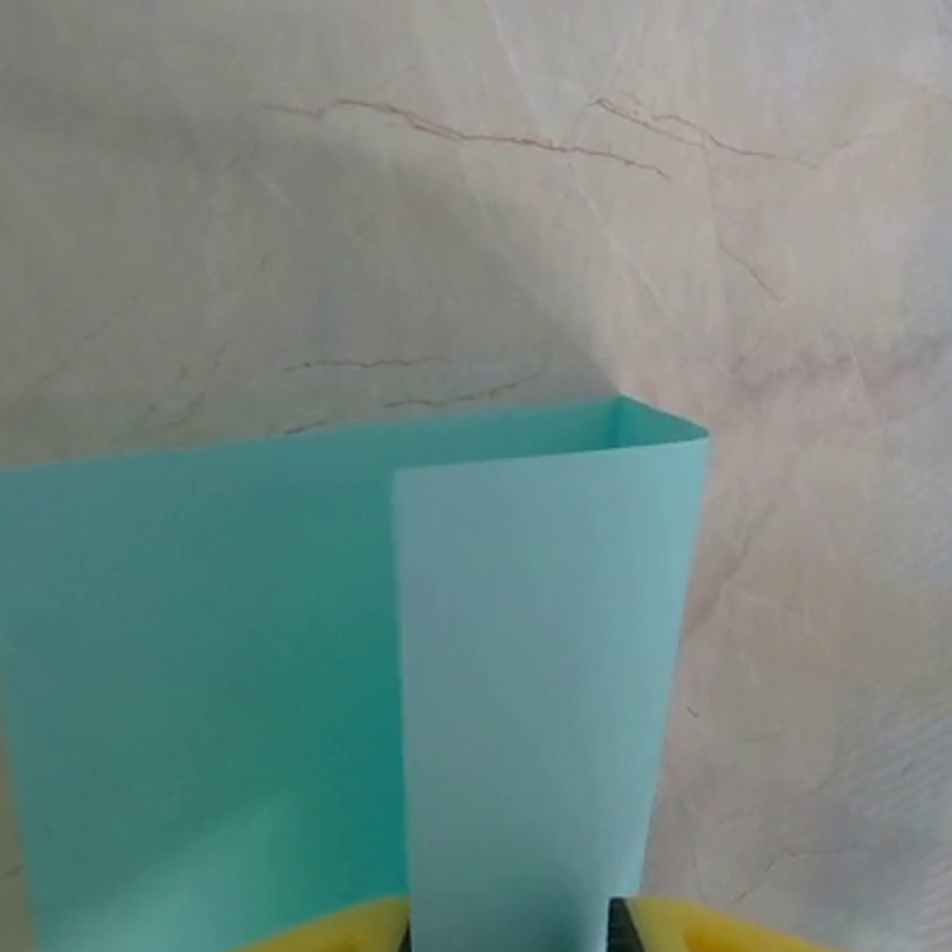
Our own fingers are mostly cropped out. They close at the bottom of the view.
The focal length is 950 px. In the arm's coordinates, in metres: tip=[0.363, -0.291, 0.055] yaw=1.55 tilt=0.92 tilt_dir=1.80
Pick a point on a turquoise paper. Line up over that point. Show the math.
Turquoise paper: pixel (224, 740)
Where the gripper would land: (511, 939)
Gap right in the picture ≈ -0.008 m
Gap up in the picture ≈ 0.015 m
Picture right, in the arm's axes = (cos(yaw), sin(yaw)) = (cos(1.55), sin(1.55)) = (0.021, 1.000)
Picture up, in the arm's axes = (-sin(yaw), cos(yaw)) = (-1.000, 0.021)
Move = gap right · picture right + gap up · picture up = -0.008 · (0.021, 1.000) + 0.015 · (-1.000, 0.021) = (-0.015, -0.008) m
Goal = tip + move = (0.363, -0.291) + (-0.015, -0.008) = (0.348, -0.299) m
Distance to move = √((-0.015)² + (-0.008)²) = 0.017 m
Lined up to begin with (within 0.02 m)? 0.017 < 0.02, so yes
